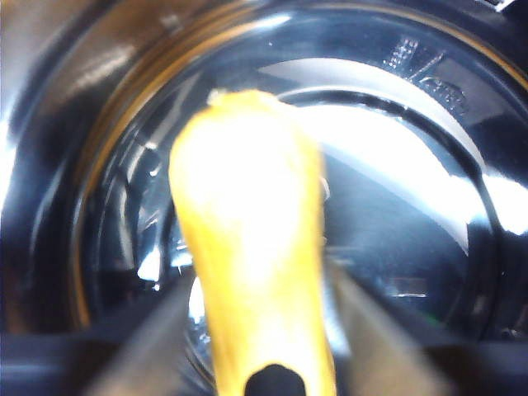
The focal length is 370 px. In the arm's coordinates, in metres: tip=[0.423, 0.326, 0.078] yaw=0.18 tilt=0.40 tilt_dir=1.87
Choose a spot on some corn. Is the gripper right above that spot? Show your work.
Corn: at (248, 232)
Where the gripper would land: (270, 268)
Error right in the picture: about -0.005 m
Error up in the picture: about 0.015 m
Picture right, in the arm's axes = (cos(yaw), sin(yaw)) = (cos(0.18), sin(0.18)) = (0.984, 0.179)
Picture up, in the arm's axes = (-sin(yaw), cos(yaw)) = (-0.179, 0.984)
Move = error right * picture right + error up * picture up = -0.005 * (0.984, 0.179) + 0.015 * (-0.179, 0.984) = (-0.008, 0.014) m
Target = tip + move = (0.423, 0.326) + (-0.008, 0.014) = (0.415, 0.340) m
Length of the move = sqrt((-0.008)^2 + 0.014^2) = 0.016 m
Lined up (within 0.02 m)? 0.016 < 0.02, so yes
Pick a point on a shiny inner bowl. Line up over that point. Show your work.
Shiny inner bowl: at (412, 207)
Where the gripper would land: (270, 268)
Error right in the picture: about 0.058 m
Error up in the picture: about 0.023 m
Picture right, in the arm's axes = (cos(yaw), sin(yaw)) = (cos(0.18), sin(0.18)) = (0.984, 0.179)
Picture up, in the arm's axes = (-sin(yaw), cos(yaw)) = (-0.179, 0.984)
Move = error right * picture right + error up * picture up = 0.058 * (0.984, 0.179) + 0.023 * (-0.179, 0.984) = (0.053, 0.033) m
Target = tip + move = (0.423, 0.326) + (0.053, 0.033) = (0.476, 0.359) m
Length of the move = sqrt(0.053^2 + 0.033^2) = 0.062 m
Lined up before the move (within 0.02 m)? 0.062 >= 0.02, so no
